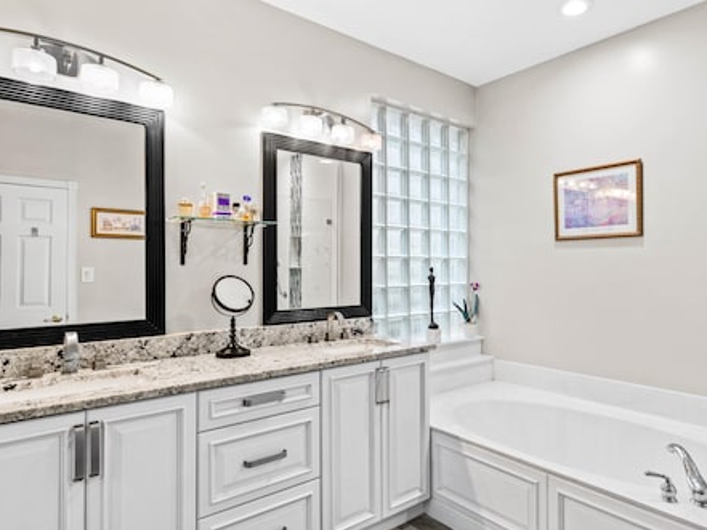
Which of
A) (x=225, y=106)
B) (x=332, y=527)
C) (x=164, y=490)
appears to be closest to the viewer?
(x=164, y=490)

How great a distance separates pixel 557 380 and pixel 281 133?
2.29 metres

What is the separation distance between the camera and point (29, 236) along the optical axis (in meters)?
1.97

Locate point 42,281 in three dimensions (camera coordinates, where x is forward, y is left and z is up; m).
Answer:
(1.98, 1.20, -0.07)

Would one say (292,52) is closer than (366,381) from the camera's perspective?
No

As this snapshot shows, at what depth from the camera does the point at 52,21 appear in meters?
2.07

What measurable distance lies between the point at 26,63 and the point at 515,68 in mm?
2726

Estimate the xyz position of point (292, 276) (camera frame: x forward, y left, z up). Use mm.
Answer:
(2642, 323, -67)

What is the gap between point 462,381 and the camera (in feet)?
10.5

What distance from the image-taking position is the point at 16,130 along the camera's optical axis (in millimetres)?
1970

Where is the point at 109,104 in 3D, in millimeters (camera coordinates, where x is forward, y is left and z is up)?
(2163, 1020, 674)

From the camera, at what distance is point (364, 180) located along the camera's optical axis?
297 cm

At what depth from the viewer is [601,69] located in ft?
9.11

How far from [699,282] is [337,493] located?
2146mm

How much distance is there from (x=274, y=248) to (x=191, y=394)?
3.33 feet

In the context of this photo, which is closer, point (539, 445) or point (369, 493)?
point (369, 493)

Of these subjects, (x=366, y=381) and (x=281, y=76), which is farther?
(x=281, y=76)

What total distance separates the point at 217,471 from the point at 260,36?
6.99 feet

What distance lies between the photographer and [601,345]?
8.99 ft

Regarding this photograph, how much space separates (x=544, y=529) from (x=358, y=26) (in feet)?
9.16

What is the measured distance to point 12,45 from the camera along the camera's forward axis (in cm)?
198

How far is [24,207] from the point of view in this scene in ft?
6.45

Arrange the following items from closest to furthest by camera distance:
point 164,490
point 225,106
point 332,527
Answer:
1. point 164,490
2. point 332,527
3. point 225,106
